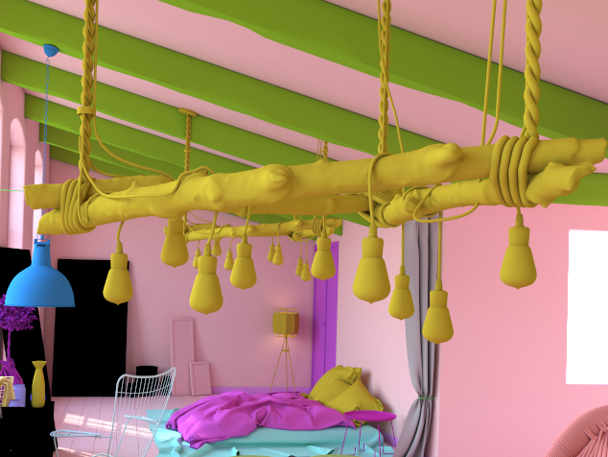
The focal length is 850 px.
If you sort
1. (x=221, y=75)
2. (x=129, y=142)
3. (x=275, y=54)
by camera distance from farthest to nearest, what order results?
1. (x=129, y=142)
2. (x=221, y=75)
3. (x=275, y=54)

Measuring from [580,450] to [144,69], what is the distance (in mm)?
5035

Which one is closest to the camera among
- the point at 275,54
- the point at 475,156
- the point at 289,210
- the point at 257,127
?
the point at 475,156

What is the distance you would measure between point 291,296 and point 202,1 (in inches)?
402

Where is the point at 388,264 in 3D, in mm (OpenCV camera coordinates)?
(1054, 450, 10610)

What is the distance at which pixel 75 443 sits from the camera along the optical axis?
31.6 ft

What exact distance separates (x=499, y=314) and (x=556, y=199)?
201cm

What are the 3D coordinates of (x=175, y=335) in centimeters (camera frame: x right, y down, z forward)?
(-214, 177, 1398)

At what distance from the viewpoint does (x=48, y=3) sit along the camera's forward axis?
639 cm

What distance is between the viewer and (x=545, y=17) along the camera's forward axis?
4.27m

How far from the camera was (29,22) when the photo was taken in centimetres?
646

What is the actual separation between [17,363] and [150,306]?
571 centimetres

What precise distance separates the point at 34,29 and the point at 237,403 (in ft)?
18.6

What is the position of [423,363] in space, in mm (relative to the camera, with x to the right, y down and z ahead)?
(1239, 1401, 8820)

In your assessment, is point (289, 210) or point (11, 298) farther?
point (11, 298)

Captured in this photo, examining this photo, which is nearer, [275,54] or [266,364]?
[275,54]

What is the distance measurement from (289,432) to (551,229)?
12.3 feet

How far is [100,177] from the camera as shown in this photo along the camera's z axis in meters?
14.1

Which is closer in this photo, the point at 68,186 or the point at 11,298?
the point at 68,186

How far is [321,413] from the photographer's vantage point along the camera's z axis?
10.2 m

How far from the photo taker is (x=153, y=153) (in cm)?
1059

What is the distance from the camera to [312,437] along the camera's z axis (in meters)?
9.88

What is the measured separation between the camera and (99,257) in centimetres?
1398
